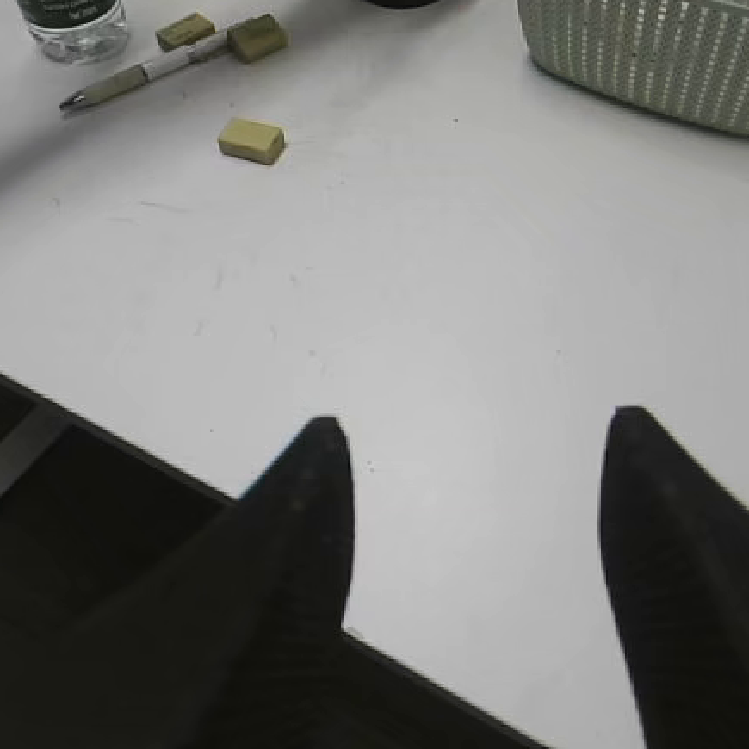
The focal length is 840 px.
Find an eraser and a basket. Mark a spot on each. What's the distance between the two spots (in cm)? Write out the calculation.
Eraser: at (247, 138), depth ≈ 49.3 cm
Basket: at (713, 24), depth ≈ 45.2 cm
Gap in the image plane ≈ 26.6 cm
Depth gap = 49.3 − 45.2 = 4.1 cm
Straight-line distance = √(gap in the image plane² + depth gap²) = √(26.6² + 4.1²) = 26.9 cm
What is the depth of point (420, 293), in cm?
43.6
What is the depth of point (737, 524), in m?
0.09
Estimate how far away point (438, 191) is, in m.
0.48
